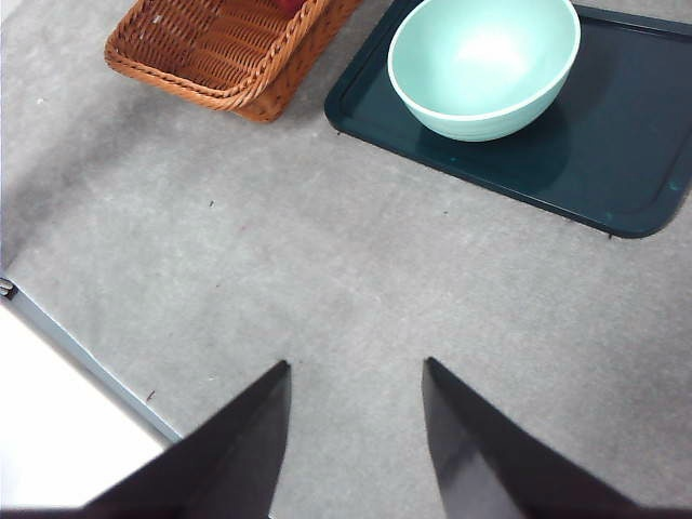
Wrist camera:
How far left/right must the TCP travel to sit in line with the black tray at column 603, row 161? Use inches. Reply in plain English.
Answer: The left-right offset of the black tray with respect to the end effector is 6 inches to the right.
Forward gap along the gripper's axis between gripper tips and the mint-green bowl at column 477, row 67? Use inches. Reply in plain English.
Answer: The along-axis distance from the fingertips to the mint-green bowl works out to 12 inches.
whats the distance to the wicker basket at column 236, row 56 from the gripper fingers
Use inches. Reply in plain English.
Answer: Measured from the fingertips, the wicker basket is 17 inches away.
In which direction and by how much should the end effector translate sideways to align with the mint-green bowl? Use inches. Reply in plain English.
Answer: The lateral offset of the mint-green bowl from the gripper fingertips is 4 inches to the right.
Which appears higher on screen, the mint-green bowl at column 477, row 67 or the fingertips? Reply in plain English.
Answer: The mint-green bowl at column 477, row 67 is higher in the 2D image.
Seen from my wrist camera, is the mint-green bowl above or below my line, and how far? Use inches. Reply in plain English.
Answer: The vertical component of the mint-green bowl's offset from the gripper axis, in the wrist image, is 3 inches up.
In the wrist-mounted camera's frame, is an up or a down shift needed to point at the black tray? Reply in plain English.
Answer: From the wrist cam's viewpoint, getting the tool on the black tray means going up.
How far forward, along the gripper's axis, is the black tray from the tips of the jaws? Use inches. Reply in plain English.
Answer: The fingertips would draw even with the black tray after a forward move of 9 inches.
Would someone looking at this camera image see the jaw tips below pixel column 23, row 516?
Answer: No.
